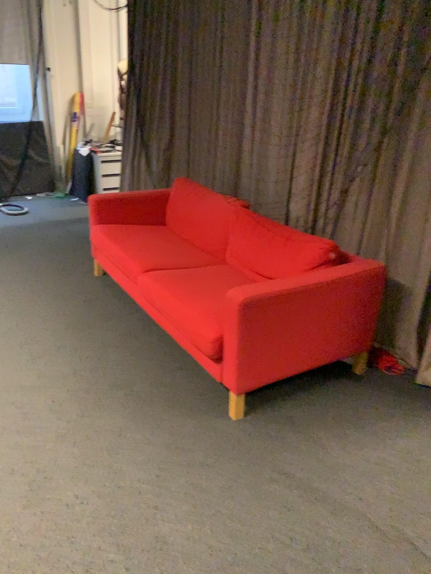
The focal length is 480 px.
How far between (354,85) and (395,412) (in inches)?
67.8

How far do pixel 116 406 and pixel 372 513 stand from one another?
1208 mm

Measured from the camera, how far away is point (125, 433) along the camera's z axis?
2.12 m

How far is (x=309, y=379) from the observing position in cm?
256

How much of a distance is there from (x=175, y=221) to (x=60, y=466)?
2.11 m

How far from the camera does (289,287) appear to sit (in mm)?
2076

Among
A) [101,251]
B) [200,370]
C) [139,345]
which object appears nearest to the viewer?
[200,370]

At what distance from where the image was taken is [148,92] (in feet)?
15.0

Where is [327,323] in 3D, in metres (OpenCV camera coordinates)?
(0.54, 0.20, 2.29)

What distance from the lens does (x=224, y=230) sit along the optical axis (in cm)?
312

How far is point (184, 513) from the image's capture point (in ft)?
5.72

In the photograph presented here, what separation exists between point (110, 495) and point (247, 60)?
9.75 feet

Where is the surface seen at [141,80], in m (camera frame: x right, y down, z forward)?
(-0.71, -1.93, 4.61)

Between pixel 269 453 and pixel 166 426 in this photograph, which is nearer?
pixel 269 453

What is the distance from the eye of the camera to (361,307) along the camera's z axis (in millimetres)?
2379

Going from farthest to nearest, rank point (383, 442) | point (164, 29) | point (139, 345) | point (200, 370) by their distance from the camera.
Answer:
1. point (164, 29)
2. point (139, 345)
3. point (200, 370)
4. point (383, 442)

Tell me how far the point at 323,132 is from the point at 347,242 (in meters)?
0.66

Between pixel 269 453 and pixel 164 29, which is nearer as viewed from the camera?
pixel 269 453

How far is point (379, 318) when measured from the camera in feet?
8.65

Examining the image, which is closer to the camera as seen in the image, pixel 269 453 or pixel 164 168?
pixel 269 453

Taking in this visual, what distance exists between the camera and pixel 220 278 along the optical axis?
2758 mm

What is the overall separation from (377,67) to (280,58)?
2.74 feet

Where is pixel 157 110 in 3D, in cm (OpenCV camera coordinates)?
(-54, -162, 451)
